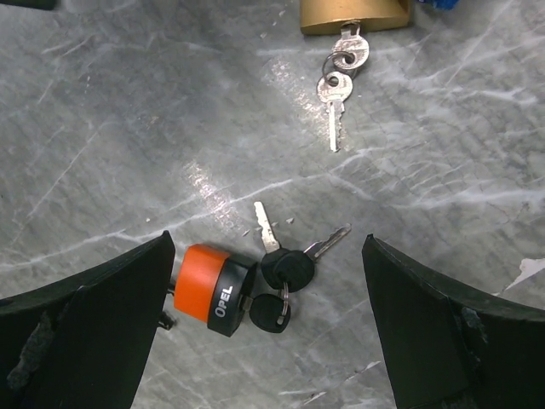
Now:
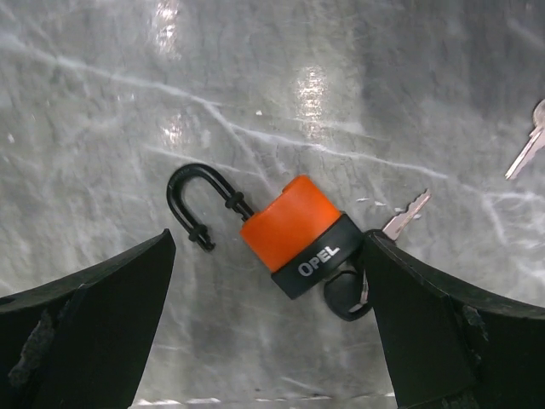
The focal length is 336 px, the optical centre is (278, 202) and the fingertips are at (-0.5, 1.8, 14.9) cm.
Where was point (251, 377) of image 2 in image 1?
[258, 404]
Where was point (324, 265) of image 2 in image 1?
[229, 303]
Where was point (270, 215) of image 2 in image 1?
[181, 284]
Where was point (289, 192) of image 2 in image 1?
[185, 262]
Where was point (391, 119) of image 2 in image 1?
[227, 168]
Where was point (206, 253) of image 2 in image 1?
[173, 330]
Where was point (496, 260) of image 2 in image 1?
[374, 214]
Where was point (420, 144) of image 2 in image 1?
[257, 170]
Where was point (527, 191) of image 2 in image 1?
[357, 150]
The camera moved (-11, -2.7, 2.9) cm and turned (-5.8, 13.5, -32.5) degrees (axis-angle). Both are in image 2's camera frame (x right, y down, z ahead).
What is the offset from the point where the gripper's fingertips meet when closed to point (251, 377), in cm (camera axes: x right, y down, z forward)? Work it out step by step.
Same point in image 1: (258, 404)
Lens distortion: small
Corrected for the turn = (258, 404) rotated by (5.8, -13.5, 32.5) degrees = (82, 311)
Disparity in x = 82 - 251 = -169 px
Pixels from centre = 82 - 278 = -196 px
Depth = (focal length × move right - pixels from centre × move ahead) / disparity = (336 × (-11) - (-196) × 2.9) / (-169) = (-3696 - (-568.4)) / (-169) = -3127.6 / (-169) = 18.5 cm
Right of the camera = (x - centre x) × depth / focal length = (251 - 278) × 18.5 / 336 = -1.5 cm
Down from the camera = (y - centre y) × depth / focal length = (377 - 202) × 18.5 / 336 = 9.6 cm
Offset = (right, down, depth) - fingertips = (-1.5, 9.6, 18.5) - (-0.5, 1.8, 14.9) = (-1.0, 7.8, 3.6) cm
Between the fingers? no
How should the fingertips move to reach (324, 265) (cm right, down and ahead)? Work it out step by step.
Same point in image 1: (229, 303)
Lens distortion: small
Corrected for the turn = (229, 303) rotated by (5.8, -13.5, 32.5) degrees = (108, 208)
Disparity in x = 108 - 324 = -216 px
Pixels from centre = 108 - 278 = -170 px
Depth = (focal length × move right - pixels from centre × move ahead) / disparity = (336 × (-11) - (-170) × 2.9) / (-216) = (-3696 - (-493)) / (-216) = -3203 / (-216) = 14.8 cm
Right of the camera = (x - centre x) × depth / focal length = (324 - 278) × 14.8 / 336 = 2.0 cm
Down from the camera = (y - centre y) × depth / focal length = (265 - 202) × 14.8 / 336 = 2.8 cm
Offset = (right, down, depth) - fingertips = (2.0, 2.8, 14.8) - (-0.5, 1.8, 14.9) = (2.5, 1.0, -0.1) cm
Between the fingers? maybe
